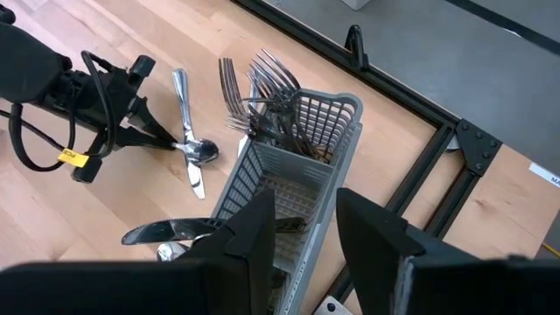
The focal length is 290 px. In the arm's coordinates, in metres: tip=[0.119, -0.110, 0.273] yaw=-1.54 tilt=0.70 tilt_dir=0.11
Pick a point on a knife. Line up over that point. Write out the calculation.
Knife: pixel (179, 73)
Where the gripper would land: (301, 240)
Offset right in the image ≈ -0.187 m
Offset up in the image ≈ 0.255 m
Image right, in the arm's axes = (cos(yaw), sin(yaw)) = (cos(-1.54), sin(-1.54)) = (0.031, -1.000)
Image up, in the arm's axes = (-sin(yaw), cos(yaw)) = (1.000, 0.031)
Move = offset right × image right + offset up × image up = -0.187 × (0.031, -1.000) + 0.255 × (1.000, 0.031) = (0.249, 0.195) m
New position = tip + move = (0.119, -0.110) + (0.249, 0.195) = (0.368, 0.085) m
Distance to move = √(0.249² + 0.195²) = 0.316 m
Already lined up (within 0.02 m)? 0.316 ≥ 0.02, so no
